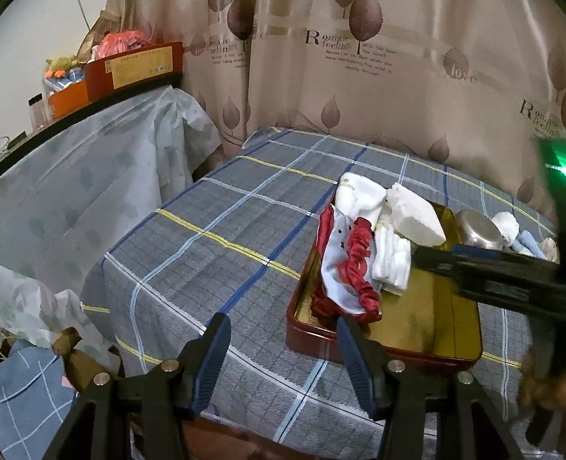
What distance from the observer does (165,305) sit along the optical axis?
0.22 metres

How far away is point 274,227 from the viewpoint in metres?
0.32

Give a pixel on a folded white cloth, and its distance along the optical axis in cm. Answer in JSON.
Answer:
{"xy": [392, 262], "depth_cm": 23.1}

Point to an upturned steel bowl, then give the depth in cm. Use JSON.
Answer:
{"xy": [479, 230], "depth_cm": 27.3}

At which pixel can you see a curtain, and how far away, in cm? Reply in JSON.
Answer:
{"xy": [366, 76], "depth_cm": 46.2}

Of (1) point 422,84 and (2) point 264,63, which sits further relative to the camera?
(2) point 264,63

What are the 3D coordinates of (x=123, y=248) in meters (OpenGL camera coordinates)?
(-0.225, -0.021, -0.291)

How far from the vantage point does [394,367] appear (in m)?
0.07

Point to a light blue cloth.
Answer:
[524,244]

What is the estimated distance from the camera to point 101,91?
0.47 meters

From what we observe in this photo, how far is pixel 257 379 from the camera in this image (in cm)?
17.4

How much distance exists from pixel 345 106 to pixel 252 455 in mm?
1014

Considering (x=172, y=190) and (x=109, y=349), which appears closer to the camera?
(x=109, y=349)

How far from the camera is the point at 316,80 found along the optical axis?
1.796ft

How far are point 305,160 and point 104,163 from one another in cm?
57.9

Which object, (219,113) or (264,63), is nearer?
(264,63)

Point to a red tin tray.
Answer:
(387, 353)

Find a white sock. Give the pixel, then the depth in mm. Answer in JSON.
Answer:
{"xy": [356, 196], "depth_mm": 298}

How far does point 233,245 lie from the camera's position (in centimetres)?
29.7

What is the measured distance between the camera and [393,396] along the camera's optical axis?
5.8 centimetres

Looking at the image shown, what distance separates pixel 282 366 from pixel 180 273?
153 mm

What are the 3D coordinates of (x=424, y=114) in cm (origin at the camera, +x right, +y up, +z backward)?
(31.9, 27.1, -44.7)

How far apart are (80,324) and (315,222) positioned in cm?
70.5
